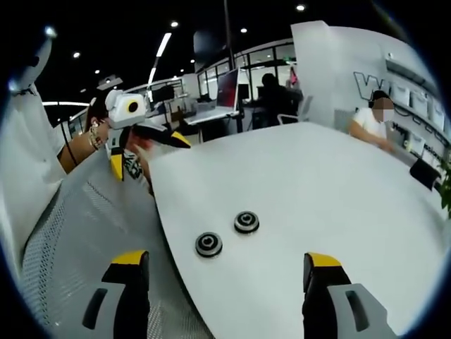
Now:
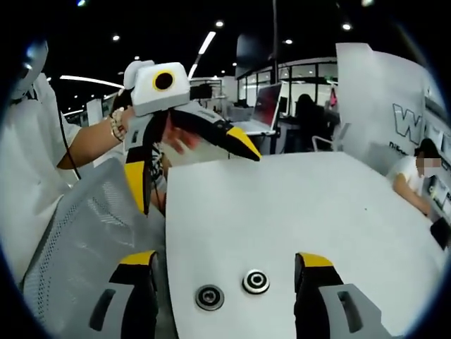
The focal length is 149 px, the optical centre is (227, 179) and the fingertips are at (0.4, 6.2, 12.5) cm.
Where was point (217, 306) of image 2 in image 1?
[216, 249]
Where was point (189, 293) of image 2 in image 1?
[189, 246]
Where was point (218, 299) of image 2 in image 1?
[216, 242]
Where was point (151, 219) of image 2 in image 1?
[140, 203]
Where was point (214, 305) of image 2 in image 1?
[213, 249]
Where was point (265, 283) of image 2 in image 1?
[254, 220]
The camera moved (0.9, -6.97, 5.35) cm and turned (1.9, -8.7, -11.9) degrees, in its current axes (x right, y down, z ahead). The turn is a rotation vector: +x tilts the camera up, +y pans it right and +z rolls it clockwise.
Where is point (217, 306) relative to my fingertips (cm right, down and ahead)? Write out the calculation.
Match in image 1: (216, 249)
Lens distortion: too large to triangulate
Estimated depth ≈ 15.5 cm
Right of the camera ≈ -1.4 cm
Down from the camera ≈ 17.8 cm
Offset = (right, down, depth) − fingertips = (-1.4, 17.8, 15.5) − (0.4, 6.2, 12.5) = (-1.8, 11.6, 3.0) cm
Between the fingers? no
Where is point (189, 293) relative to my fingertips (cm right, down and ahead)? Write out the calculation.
Match in image 1: (189, 246)
Lens distortion: too large to triangulate
Estimated depth ≈ 18.3 cm
Right of the camera ≈ -6.1 cm
Down from the camera ≈ 18.2 cm
Offset = (right, down, depth) − fingertips = (-6.1, 18.2, 18.3) − (0.4, 6.2, 12.5) = (-6.5, 12.0, 5.8) cm
Between the fingers? no
